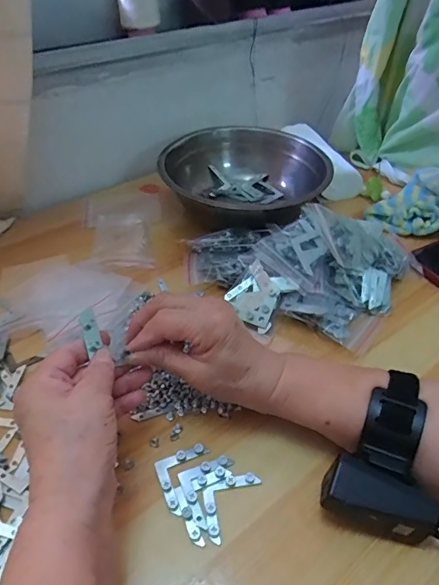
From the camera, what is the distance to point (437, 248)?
1.725 ft

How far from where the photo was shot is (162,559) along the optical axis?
0.29 m

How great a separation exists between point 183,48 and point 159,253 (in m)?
0.30

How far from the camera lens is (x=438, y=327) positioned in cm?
44.8

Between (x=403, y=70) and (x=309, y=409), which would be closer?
(x=309, y=409)

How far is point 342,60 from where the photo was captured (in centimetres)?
74.1

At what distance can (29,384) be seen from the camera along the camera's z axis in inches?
10.64

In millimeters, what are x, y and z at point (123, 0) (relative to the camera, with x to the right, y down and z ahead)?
(-120, -367, 556)

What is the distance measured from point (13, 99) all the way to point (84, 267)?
0.625ft

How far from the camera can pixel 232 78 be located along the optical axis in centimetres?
66.9

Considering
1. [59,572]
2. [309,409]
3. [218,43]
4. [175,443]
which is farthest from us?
[218,43]

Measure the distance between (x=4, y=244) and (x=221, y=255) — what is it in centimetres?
25.8

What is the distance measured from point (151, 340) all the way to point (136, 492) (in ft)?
0.36

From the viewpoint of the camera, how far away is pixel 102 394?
26.7 cm

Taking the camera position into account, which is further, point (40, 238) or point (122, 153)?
point (122, 153)

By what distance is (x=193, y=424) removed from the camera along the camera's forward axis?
357 millimetres

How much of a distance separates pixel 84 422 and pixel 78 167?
442mm

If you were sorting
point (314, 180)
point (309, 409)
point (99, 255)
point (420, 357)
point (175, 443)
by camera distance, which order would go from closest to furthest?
point (309, 409), point (175, 443), point (420, 357), point (99, 255), point (314, 180)

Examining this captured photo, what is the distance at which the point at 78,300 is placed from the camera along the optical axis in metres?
0.44

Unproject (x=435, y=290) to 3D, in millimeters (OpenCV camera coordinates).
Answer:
(233, -2, 477)

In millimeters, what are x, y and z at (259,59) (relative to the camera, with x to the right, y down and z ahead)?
(62, -366, 694)

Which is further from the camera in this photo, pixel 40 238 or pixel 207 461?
pixel 40 238

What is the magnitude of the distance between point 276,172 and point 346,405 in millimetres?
405
